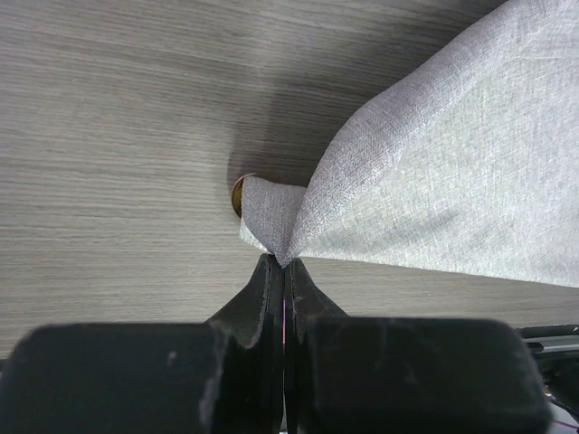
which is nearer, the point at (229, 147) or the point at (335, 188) the point at (335, 188)
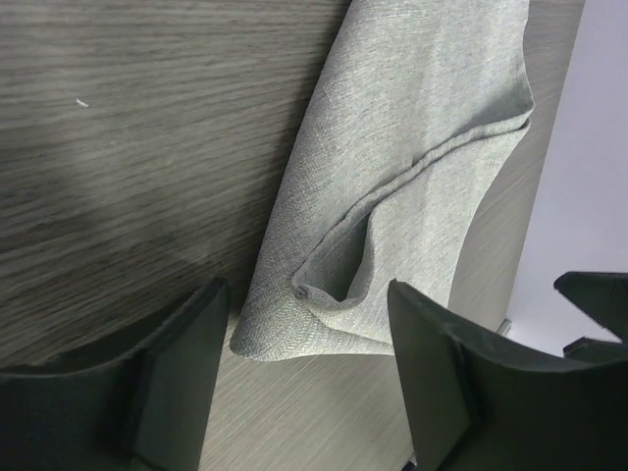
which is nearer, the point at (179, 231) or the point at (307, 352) the point at (179, 231)
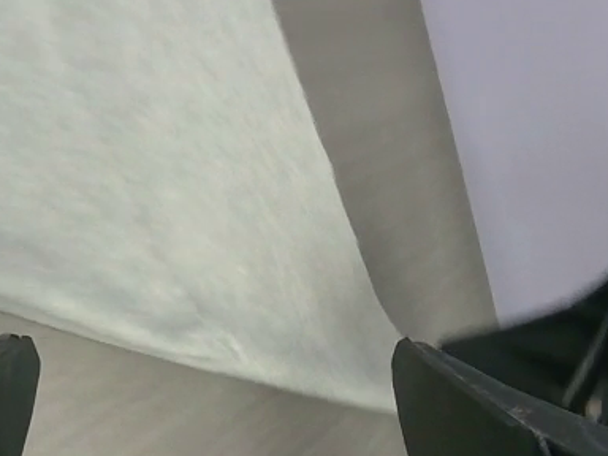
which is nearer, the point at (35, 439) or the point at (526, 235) the point at (35, 439)
